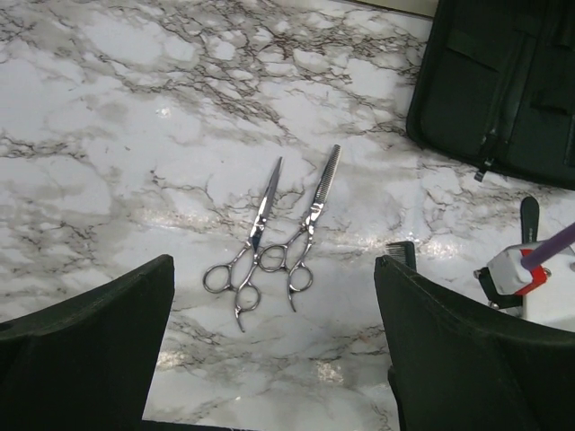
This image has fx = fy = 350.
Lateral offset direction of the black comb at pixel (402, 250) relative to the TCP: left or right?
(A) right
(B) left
(A) right
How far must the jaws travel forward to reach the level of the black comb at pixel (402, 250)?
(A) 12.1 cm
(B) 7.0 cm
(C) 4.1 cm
(A) 12.1 cm
